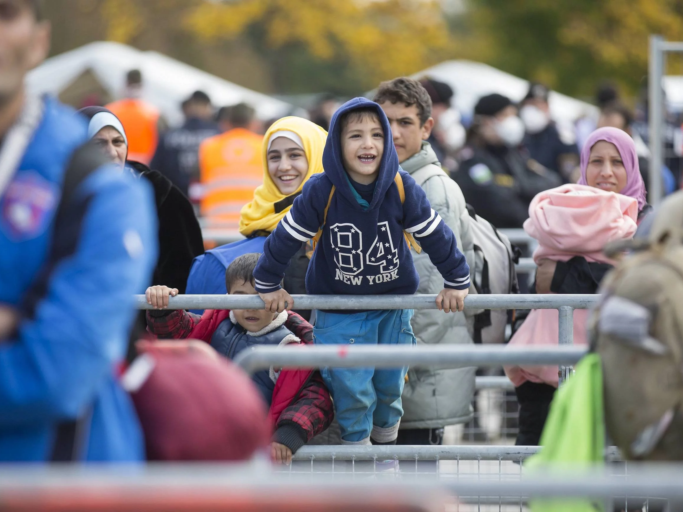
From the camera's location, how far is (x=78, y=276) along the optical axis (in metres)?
4.80

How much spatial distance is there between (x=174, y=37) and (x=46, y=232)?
70396mm

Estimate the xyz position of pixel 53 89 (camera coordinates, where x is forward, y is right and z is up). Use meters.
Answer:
(34.18, -4.84, 2.81)

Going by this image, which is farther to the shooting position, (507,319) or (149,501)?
(507,319)

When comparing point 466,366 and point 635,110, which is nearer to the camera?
point 466,366

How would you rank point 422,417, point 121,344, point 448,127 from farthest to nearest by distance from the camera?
point 448,127 → point 422,417 → point 121,344

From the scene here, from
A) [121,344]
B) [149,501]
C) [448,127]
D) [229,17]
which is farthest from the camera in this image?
[229,17]

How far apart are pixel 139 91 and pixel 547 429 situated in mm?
22318

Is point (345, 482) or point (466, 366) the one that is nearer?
point (345, 482)

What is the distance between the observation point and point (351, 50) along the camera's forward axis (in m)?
72.1

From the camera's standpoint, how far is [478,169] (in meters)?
18.7

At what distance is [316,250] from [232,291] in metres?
0.83

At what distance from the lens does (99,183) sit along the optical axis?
499 centimetres

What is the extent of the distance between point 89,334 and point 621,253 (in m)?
4.80

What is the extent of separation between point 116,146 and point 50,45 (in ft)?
172

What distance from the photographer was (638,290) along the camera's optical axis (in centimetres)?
561

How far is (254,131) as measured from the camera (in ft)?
103

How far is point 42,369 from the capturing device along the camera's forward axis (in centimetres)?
462

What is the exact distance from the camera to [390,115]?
37.1 ft

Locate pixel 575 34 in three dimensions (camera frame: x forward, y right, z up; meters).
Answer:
(57.60, 6.64, 6.30)

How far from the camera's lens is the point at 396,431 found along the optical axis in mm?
9968

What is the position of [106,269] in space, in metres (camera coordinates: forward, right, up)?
(4.85, -0.56, -0.03)

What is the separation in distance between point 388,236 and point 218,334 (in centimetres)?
115
